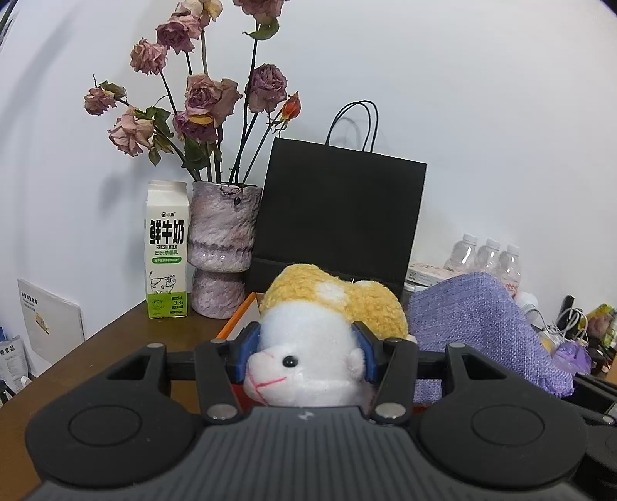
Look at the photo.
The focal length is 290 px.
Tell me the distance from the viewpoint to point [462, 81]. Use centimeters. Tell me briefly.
Roughly 46.8 centimeters from the viewpoint.
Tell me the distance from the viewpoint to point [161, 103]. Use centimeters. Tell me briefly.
Estimated at 52.7 centimeters.
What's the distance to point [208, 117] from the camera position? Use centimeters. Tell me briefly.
34.0 centimeters, roughly.
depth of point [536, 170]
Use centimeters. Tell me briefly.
The depth is 49.1 centimeters.
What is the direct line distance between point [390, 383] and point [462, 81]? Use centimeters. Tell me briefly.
I'd say 65.5 centimeters.
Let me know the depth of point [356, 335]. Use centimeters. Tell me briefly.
Approximately 13.6 centimeters.
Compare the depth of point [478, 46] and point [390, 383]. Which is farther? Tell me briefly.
That's point [478, 46].
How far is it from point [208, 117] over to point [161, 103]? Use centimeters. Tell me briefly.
Just about 31.7 centimeters.
